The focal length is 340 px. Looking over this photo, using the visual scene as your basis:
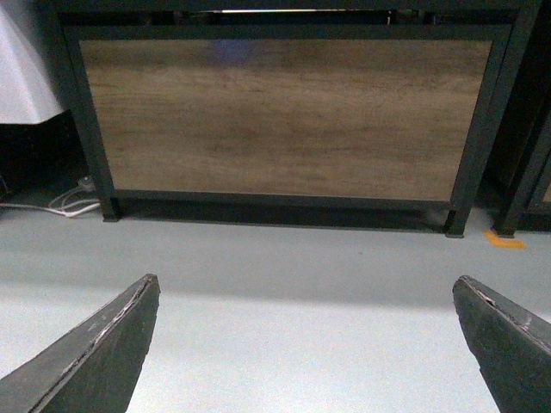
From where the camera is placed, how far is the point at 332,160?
3.037ft

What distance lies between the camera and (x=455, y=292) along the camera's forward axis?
3.95 inches

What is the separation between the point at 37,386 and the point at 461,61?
3.062 ft

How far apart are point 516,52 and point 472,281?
2.988 ft

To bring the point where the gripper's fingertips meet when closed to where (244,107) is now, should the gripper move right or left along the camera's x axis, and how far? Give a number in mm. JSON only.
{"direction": "left", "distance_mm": 85}

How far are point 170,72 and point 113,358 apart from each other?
87.8cm

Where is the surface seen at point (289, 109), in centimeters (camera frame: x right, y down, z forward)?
(3.6, -25.5, 86.3)

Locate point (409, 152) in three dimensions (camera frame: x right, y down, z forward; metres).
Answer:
(0.351, -0.153, 0.896)

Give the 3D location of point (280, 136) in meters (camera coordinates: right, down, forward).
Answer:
(0.012, -0.196, 0.902)

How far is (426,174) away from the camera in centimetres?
92.1

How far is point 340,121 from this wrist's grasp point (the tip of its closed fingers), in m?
0.823

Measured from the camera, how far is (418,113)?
0.841 meters

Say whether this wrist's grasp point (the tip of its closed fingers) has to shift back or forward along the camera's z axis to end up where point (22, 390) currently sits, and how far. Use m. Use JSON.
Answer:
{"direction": "back", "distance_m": 0.041}

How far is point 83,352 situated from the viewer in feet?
0.224

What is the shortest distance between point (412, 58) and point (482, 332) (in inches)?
32.84

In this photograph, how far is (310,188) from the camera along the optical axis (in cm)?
97.6

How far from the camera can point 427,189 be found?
0.945 m

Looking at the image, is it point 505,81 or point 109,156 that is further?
point 109,156

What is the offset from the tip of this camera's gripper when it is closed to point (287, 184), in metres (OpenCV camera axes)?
(0.027, -0.097, 0.876)

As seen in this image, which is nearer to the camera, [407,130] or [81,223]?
[407,130]

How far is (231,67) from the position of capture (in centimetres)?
82.2

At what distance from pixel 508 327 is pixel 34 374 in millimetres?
100

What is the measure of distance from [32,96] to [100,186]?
29.3 cm

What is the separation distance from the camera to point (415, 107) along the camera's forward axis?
836mm
